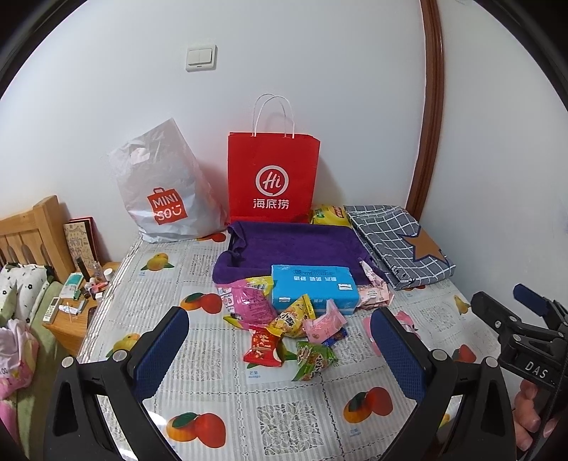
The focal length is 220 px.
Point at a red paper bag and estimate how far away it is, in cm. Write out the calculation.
Position in the image: (273, 168)
Endpoints: (227, 169), (316, 170)
Size in the image = sqrt((316 - 227)^2 + (170 - 169)^2) = 89 px
Physical size ≈ 22.7 cm
Distance = focal length * physical size / size in the image = 220 * 22.7 / 89 = 56.1 cm
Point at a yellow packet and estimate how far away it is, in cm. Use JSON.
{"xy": [288, 321], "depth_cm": 30.6}
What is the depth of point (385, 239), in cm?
59.7
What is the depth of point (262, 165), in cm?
52.0
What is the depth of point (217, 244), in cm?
56.1
